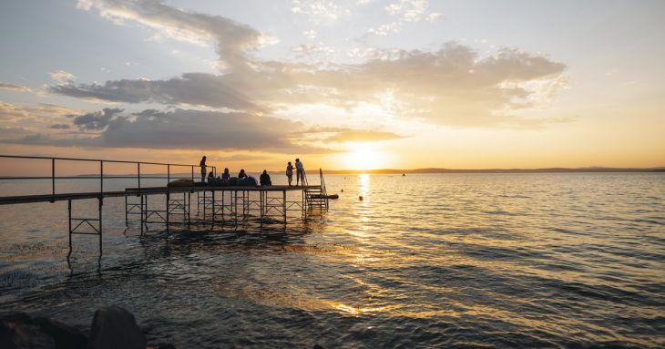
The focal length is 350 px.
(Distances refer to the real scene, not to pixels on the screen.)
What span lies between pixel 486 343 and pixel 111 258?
20313 millimetres

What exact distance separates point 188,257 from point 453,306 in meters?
14.8

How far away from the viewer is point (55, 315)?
37.7 feet

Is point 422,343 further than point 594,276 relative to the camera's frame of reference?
No

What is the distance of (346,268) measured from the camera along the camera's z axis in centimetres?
1753

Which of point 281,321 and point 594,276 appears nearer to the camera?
point 281,321

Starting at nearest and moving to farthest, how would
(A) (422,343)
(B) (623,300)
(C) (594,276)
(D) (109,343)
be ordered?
(D) (109,343) → (A) (422,343) → (B) (623,300) → (C) (594,276)

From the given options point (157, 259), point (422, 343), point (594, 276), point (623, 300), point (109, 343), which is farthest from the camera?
point (157, 259)

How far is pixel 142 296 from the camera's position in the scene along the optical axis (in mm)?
13289

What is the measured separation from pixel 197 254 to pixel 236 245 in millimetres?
3306

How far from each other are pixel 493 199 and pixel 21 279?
69.1 m

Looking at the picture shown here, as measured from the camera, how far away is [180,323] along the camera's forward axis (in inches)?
431

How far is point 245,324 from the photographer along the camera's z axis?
10.9 metres

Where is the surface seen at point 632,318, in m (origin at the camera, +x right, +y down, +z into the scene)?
(9.85, 4.72, 11.35)

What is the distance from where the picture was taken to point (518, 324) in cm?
1089

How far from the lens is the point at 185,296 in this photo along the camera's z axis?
1330 centimetres

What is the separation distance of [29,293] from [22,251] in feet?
39.4

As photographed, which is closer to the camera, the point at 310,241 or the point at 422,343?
the point at 422,343

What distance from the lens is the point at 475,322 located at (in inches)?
436

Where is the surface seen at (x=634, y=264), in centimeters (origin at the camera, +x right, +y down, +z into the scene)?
(1600, 478, 1833)

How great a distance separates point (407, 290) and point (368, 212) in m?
32.4

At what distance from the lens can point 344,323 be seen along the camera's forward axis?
430 inches

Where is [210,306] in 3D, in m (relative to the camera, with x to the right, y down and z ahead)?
(-4.32, 4.69, 12.29)
